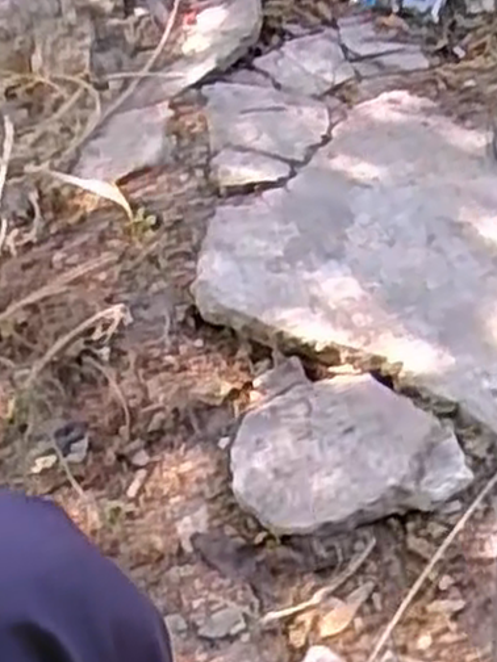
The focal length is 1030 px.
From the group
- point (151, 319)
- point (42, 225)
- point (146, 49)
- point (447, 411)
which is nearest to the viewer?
point (447, 411)

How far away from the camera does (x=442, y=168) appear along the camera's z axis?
4.460ft

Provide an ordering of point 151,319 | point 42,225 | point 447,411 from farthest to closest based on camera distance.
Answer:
point 42,225 > point 151,319 > point 447,411

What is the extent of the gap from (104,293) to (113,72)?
537mm

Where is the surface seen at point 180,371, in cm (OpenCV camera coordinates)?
(-7.4, 4.4, 115.1)

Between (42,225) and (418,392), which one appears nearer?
(418,392)

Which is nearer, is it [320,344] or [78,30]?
[320,344]

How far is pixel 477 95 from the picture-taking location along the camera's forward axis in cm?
154.7

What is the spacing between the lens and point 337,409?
107.0 centimetres

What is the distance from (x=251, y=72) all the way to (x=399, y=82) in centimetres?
22.8

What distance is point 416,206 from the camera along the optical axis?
4.284 feet

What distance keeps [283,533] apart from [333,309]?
300mm

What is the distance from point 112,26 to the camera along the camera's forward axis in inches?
64.58

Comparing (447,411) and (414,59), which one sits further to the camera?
(414,59)

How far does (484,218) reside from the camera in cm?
128.9

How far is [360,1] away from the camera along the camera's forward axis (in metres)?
1.73

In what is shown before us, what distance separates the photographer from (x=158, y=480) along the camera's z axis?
3.526ft

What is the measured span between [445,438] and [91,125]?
2.698 ft

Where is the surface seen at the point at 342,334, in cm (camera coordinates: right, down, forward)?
(10.4, 0.4, 112.9)

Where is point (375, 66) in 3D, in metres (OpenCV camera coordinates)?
(0.202, -0.423, 1.620)

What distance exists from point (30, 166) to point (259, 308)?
545mm

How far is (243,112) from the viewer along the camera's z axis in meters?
1.46

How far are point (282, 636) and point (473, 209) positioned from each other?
62.6cm
